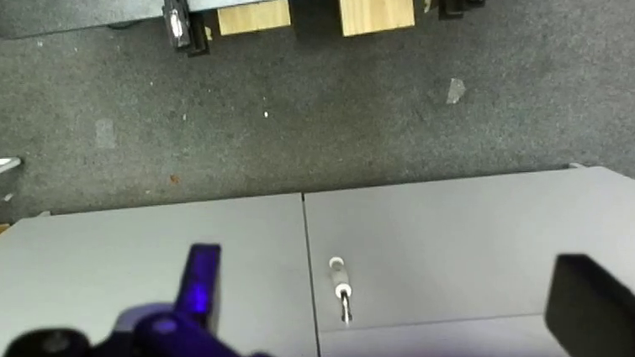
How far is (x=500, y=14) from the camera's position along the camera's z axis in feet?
3.830

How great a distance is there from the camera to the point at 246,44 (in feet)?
3.775

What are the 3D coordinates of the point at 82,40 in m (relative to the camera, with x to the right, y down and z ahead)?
(-0.440, -0.258, 1.133)

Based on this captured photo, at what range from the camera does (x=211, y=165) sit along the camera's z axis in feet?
3.883

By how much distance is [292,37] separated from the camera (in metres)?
1.154

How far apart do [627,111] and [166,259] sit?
0.895 metres

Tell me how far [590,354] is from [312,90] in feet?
3.445

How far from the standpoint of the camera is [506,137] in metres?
1.207

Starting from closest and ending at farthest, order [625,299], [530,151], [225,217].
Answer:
[625,299] < [225,217] < [530,151]

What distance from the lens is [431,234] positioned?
848 mm

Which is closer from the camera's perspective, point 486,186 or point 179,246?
point 179,246

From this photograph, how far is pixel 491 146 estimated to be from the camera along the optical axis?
3.966ft

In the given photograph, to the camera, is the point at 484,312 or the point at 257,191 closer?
the point at 484,312

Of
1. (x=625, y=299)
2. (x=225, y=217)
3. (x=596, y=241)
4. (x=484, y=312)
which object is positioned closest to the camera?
(x=625, y=299)

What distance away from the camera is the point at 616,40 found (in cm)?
118.5

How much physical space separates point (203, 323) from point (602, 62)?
1.215m

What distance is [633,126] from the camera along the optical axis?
1.214m

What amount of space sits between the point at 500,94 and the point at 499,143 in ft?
0.297

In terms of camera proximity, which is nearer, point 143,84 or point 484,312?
point 484,312

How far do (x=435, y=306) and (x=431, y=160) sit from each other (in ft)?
1.979

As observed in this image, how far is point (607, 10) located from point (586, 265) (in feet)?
3.807

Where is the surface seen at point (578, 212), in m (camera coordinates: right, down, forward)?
(0.354, 0.049, 0.885)

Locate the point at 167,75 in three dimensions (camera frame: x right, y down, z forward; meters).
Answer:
(-0.283, -0.194, 1.152)
